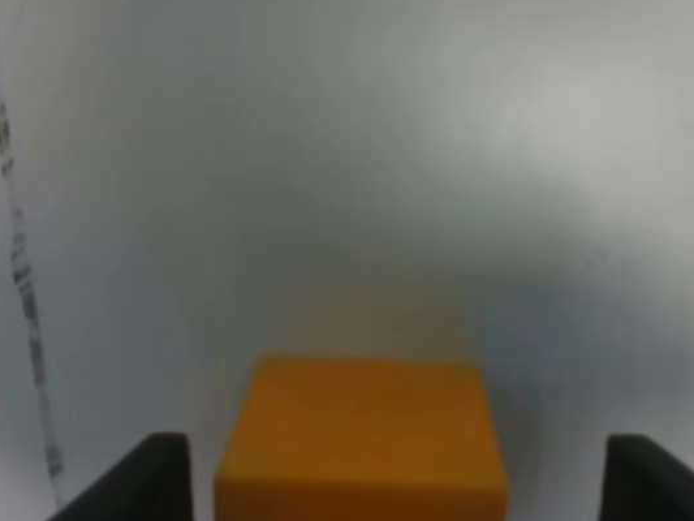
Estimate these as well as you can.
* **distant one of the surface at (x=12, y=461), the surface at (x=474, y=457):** the surface at (x=12, y=461)
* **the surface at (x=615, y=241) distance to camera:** 13 cm
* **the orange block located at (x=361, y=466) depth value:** 10 cm
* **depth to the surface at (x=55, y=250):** 13 cm
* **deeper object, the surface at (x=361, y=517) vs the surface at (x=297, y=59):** the surface at (x=297, y=59)
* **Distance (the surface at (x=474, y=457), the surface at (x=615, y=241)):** 5 cm
